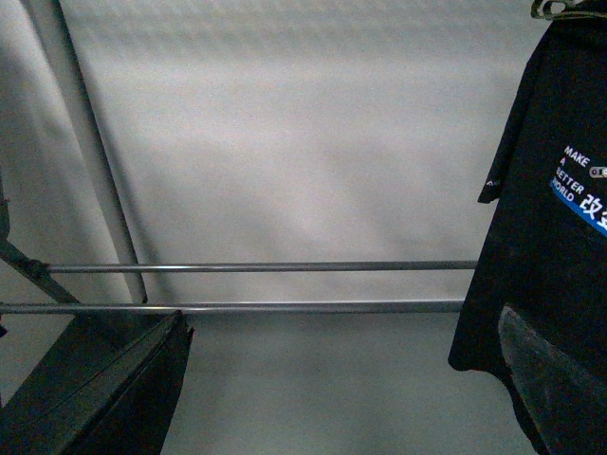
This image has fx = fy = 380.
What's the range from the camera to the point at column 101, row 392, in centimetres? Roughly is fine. The point at column 101, row 392 sits about 7 centimeters away.
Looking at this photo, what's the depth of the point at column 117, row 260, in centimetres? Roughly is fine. The camera is 130 centimeters from the point at column 117, row 260.
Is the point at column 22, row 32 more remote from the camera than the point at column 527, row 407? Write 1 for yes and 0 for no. 1
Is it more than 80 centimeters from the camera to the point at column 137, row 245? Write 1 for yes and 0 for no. 1
